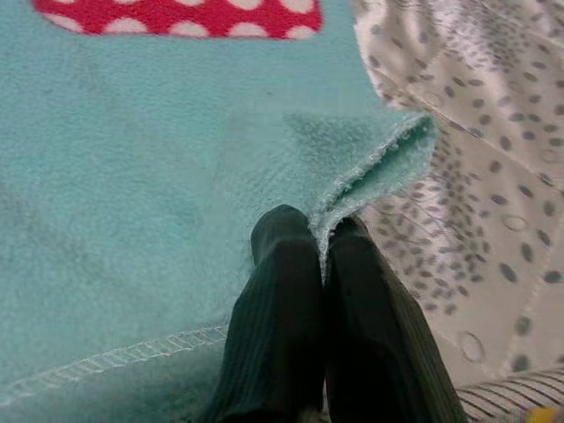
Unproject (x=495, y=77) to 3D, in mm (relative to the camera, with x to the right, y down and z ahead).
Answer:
(118, -72, 200)

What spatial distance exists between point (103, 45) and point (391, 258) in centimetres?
14.6

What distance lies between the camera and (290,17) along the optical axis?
0.599 feet

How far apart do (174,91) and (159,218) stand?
0.189 ft

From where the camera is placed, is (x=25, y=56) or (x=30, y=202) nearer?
(x=30, y=202)

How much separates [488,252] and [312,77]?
0.357ft

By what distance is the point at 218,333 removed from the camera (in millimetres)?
91

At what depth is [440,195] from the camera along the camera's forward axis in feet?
0.520

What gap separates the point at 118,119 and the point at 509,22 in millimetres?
235

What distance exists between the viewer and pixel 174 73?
14.9 centimetres

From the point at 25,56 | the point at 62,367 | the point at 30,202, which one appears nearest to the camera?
the point at 62,367

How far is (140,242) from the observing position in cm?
11.1

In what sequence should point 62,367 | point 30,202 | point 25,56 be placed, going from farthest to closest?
point 25,56
point 30,202
point 62,367

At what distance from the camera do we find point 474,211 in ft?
0.521

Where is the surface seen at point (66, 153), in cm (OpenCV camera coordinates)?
(-7.3, -1.8, 12.0)

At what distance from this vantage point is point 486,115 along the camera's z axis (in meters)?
0.187

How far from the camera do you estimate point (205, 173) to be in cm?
12.5

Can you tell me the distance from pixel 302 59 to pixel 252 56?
0.025 meters

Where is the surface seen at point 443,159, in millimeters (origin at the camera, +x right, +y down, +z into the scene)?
(75, -22, 169)

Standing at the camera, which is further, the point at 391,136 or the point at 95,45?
the point at 95,45

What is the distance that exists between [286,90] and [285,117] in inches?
1.21

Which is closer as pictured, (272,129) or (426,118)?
(426,118)

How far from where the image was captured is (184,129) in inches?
5.22
